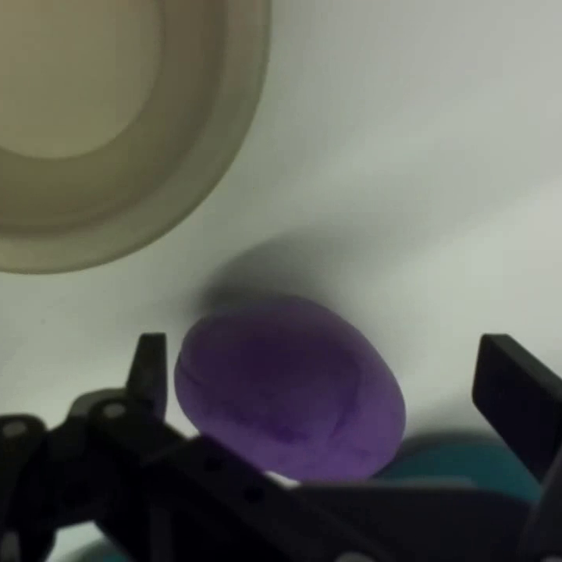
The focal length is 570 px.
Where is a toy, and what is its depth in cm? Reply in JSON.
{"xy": [289, 389], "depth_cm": 18.2}
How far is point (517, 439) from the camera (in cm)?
13.8
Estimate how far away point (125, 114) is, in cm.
21.0
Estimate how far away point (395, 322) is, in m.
0.238
